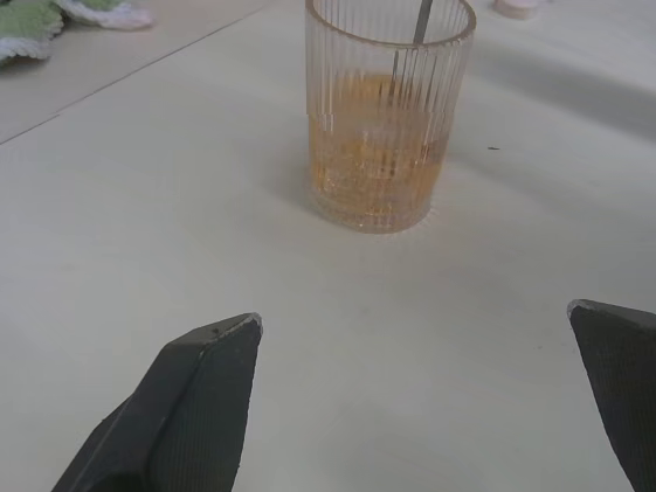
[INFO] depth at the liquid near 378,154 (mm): 202
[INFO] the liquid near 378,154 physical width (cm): 6
